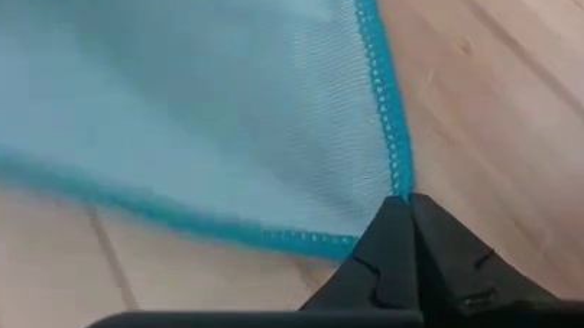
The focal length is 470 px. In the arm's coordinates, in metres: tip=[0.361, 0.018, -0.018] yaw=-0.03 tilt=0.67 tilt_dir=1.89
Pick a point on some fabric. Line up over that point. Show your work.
Fabric: pixel (142, 61)
Where the gripper would land: (398, 213)
Offset right in the image ≈ -0.074 m
Offset up in the image ≈ 0.045 m
Image right, in the arm's axes = (cos(yaw), sin(yaw)) = (cos(-0.03), sin(-0.03)) = (1.000, -0.030)
Image up, in the arm's axes = (-sin(yaw), cos(yaw)) = (0.030, 1.000)
Move = offset right × image right + offset up × image up = -0.074 × (1.000, -0.030) + 0.045 × (0.030, 1.000) = (-0.073, 0.047) m
Target = tip + move = (0.361, 0.018) + (-0.073, 0.047) = (0.288, 0.065) m
Length of the move = √((-0.073)² + 0.047²) = 0.087 m
Lined up before the move (within 0.02 m)? 0.087 ≥ 0.02, so no
